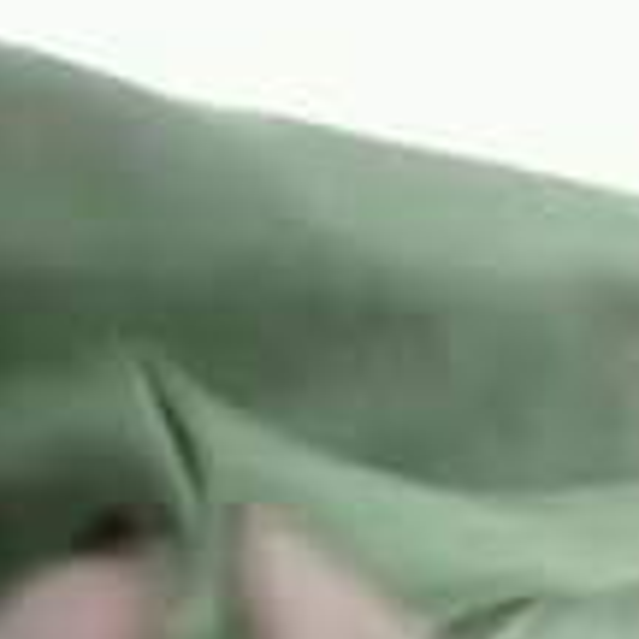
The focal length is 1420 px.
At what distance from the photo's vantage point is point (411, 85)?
316 mm

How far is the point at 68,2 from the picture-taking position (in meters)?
0.247

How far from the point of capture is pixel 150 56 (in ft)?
0.860

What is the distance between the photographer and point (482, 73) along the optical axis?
33.3cm

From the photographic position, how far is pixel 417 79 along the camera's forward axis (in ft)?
1.043

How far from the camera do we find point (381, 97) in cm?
31.0

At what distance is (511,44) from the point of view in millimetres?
339
